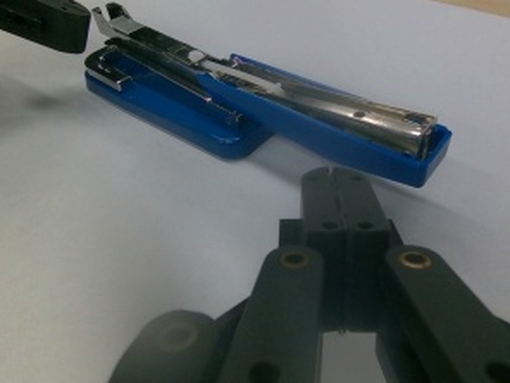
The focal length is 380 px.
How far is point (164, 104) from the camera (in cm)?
19.8
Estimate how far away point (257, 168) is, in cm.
17.5
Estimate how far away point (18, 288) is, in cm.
13.7
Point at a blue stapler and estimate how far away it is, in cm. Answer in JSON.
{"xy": [226, 102], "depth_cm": 17.4}
